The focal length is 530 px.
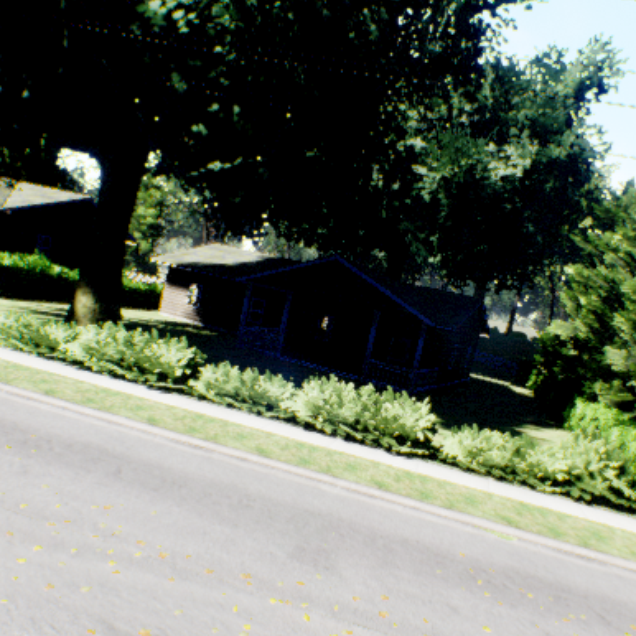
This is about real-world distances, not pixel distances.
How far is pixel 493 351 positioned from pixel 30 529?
196ft

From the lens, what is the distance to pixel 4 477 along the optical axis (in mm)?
8337

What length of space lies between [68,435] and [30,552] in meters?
4.51

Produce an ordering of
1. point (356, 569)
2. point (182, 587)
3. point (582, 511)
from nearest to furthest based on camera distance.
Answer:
point (182, 587) < point (356, 569) < point (582, 511)

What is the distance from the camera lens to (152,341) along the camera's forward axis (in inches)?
670

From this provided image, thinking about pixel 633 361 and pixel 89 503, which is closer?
pixel 89 503

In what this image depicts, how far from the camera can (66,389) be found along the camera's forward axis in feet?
44.5

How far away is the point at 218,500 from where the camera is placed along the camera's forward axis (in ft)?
28.9

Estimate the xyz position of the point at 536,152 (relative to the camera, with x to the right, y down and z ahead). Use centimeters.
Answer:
(1584, -1184, 3714)

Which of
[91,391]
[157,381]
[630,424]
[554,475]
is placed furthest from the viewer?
[630,424]

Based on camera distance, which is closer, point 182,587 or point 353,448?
point 182,587

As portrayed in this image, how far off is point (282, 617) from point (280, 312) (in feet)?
93.3

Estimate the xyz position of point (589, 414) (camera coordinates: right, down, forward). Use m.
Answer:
(10.81, 3.84, 19.57)

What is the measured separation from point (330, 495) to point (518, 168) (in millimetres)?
31698

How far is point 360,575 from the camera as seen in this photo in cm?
706

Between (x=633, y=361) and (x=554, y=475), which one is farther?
(x=633, y=361)

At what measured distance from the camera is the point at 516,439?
1303cm

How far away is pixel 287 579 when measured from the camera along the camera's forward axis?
6689mm

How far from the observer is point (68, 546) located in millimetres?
6667

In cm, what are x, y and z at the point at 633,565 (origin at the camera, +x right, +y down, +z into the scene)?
(584, 459, 880)

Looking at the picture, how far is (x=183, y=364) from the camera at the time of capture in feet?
50.9

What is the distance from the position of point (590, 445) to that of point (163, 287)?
34.5 meters

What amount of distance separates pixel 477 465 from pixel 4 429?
10364 millimetres
